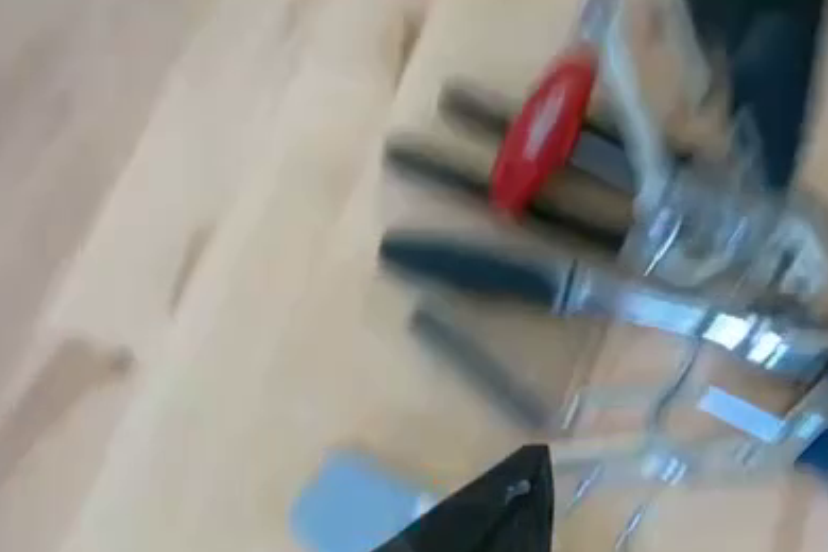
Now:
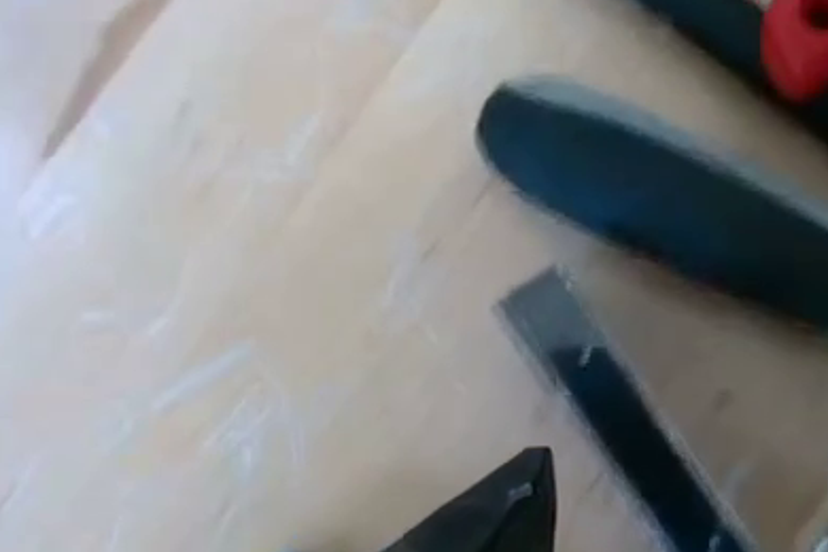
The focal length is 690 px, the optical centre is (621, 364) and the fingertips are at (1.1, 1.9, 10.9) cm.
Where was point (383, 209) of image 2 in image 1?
[342, 298]
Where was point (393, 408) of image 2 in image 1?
[371, 385]
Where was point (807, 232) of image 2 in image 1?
[524, 274]
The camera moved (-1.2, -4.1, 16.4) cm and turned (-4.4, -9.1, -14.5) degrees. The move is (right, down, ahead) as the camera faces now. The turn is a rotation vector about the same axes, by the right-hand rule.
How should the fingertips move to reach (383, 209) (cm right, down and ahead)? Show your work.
Same point in image 1: (342, 298)
Lens distortion: small
Corrected for the turn = (342, 298) rotated by (4.4, 9.1, 14.5) degrees = (489, 197)
Shift in x = 489 − 383 = 106 px
Pixels from centre = 489 − 621 = -132 px
Depth = (focal length × move right − pixels from centre × move ahead) / shift = (690 × (-1.2) − (-132) × 16.4) / 106 = (-828 − (-2164.8)) / 106 = 1336.8 / 106 = 12.6 cm
Right of the camera = (x − centre x) × depth / focal length = (383 − 621) × 12.6 / 690 = -4.3 cm
Down from the camera = (y − centre y) × depth / focal length = (209 − 364) × 12.6 / 690 = -2.8 cm
From the fingertips = (right, down, depth) − fingertips = (-4.3, -2.8, 12.6) − (1.1, 1.9, 10.9) = (-5.4, -4.7, 1.7) cm
Between the fingers? no
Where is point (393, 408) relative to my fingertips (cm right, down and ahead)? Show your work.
Same point in image 1: (371, 385)
Lens distortion: small
Corrected for the turn = (371, 385) rotated by (4.4, 9.1, 14.5) degrees = (497, 285)
Shift in y = 285 − 408 = -123 px
Pixels from centre = 285 − 364 = -79 px
Depth = (focal length × move down − pixels from centre × move ahead) / shift = (690 × (-4.1) − (-79) × 16.4) / (-123) = (-2829 − (-1295.6)) / (-123) = -1533.4 / (-123) = 12.5 cm
Right of the camera = (x − centre x) × depth / focal length = (393 − 621) × 12.5 / 690 = -4.1 cm
Down from the camera = (y − centre y) × depth / focal length = (408 − 364) × 12.5 / 690 = 0.8 cm
From the fingertips = (right, down, depth) − fingertips = (-4.1, 0.8, 12.5) − (1.1, 1.9, 10.9) = (-5.2, -1.1, 1.6) cm
Between the fingers? no
